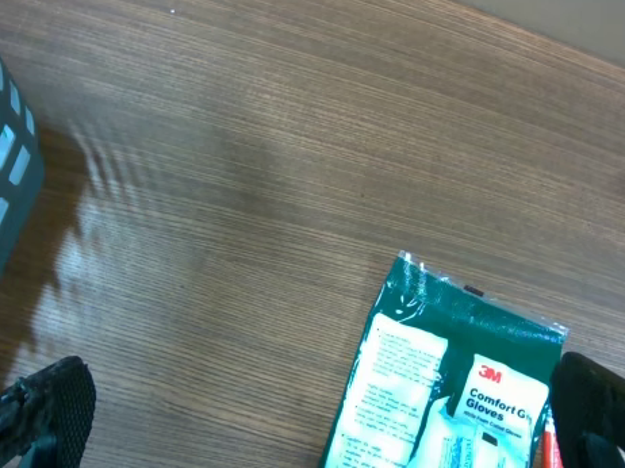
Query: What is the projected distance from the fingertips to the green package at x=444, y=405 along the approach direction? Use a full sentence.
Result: Along where the gripper points, the separation between its tips and the green package is 131 mm.
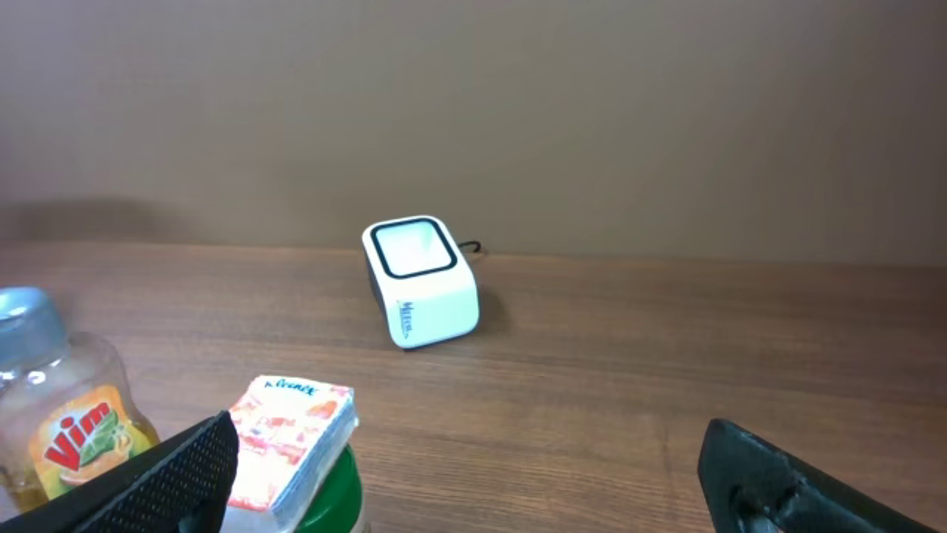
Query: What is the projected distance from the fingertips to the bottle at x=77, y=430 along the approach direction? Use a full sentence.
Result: Along where the gripper points, the separation between its tips and the bottle at x=77, y=430 is 106 mm.
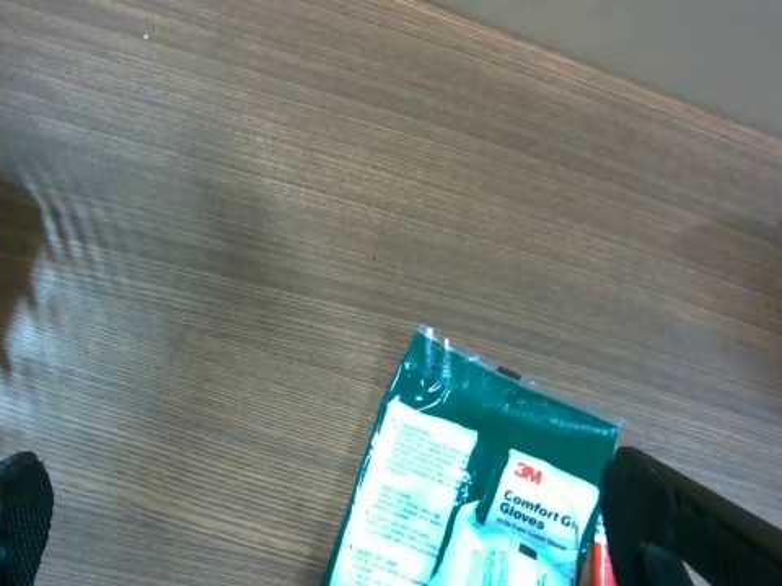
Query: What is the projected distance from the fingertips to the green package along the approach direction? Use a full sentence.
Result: Along where the gripper points, the separation between its tips and the green package is 151 mm.
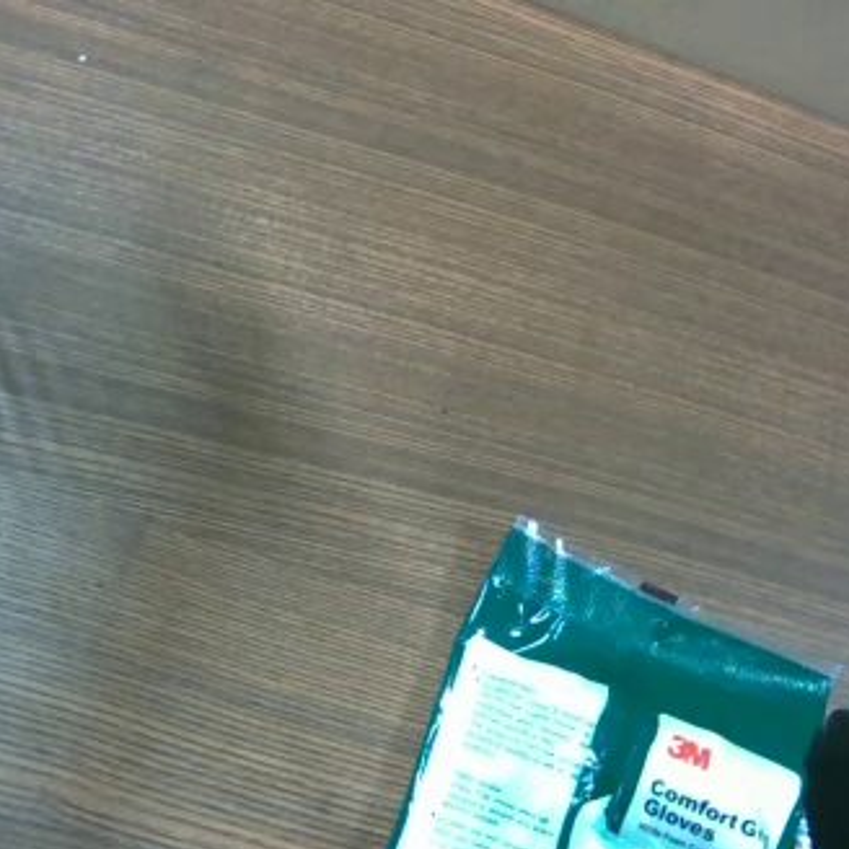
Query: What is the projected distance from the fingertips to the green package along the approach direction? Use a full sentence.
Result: Along where the gripper points, the separation between its tips and the green package is 152 mm.
